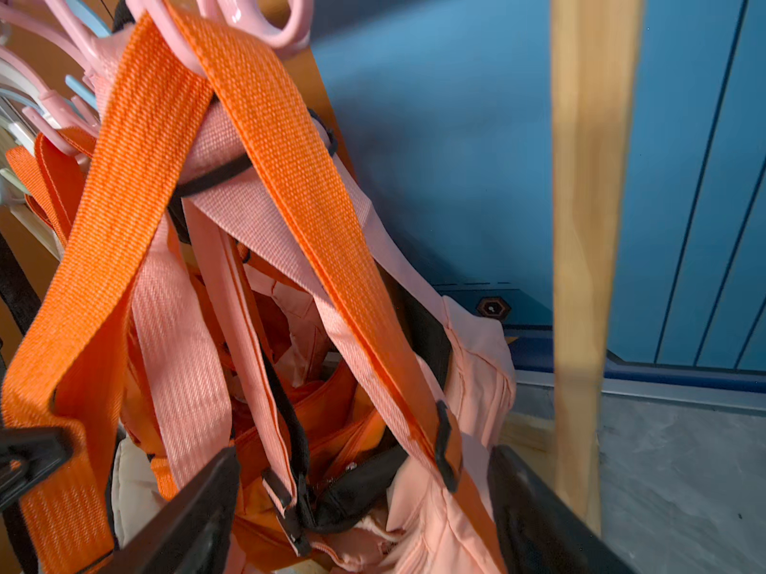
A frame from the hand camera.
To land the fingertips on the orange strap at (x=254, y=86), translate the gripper 3.8 centimeters left, 9.4 centimeters up and 6.1 centimeters forward.
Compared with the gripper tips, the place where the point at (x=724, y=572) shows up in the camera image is lower.
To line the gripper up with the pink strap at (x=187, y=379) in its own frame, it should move 10.3 centimeters left and 4.3 centimeters down.
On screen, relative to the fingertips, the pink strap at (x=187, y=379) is higher.
